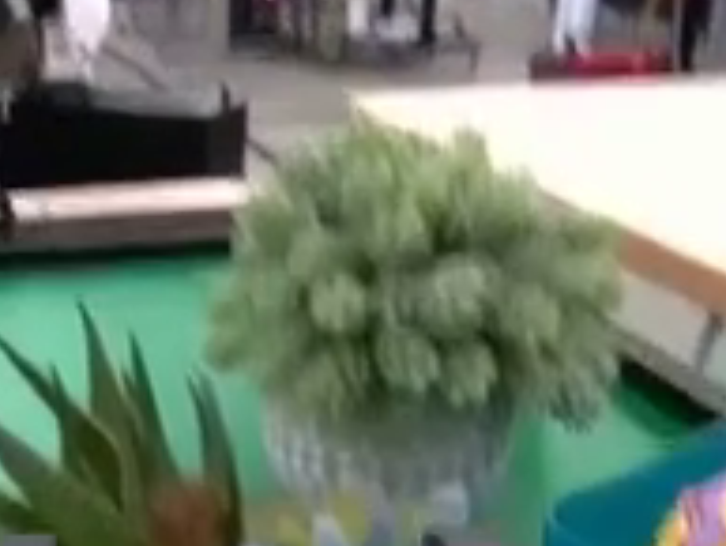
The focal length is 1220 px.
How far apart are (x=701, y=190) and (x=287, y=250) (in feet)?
1.728

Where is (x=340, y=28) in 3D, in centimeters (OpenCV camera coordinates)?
(-10.7, -89.9, 472.3)

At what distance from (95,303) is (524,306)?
0.341 meters

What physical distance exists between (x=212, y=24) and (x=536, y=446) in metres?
4.215

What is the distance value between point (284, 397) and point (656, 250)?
41.4 cm

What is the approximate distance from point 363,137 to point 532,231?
6.7cm

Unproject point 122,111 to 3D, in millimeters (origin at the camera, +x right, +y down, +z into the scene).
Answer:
(-498, -334, 2519)

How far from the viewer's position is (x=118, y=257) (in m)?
0.769

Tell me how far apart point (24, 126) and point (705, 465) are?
2177 mm

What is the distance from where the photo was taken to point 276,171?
1.479ft

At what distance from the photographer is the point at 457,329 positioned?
0.403 m

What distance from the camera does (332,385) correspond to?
1.330 ft

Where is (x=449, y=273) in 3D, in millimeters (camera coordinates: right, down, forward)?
(26, 1, 412)

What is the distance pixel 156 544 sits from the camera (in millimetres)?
254

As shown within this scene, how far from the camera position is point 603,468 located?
1.729ft

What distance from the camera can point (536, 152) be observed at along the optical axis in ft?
3.291

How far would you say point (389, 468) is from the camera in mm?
430

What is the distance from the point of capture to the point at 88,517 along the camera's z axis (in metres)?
0.266
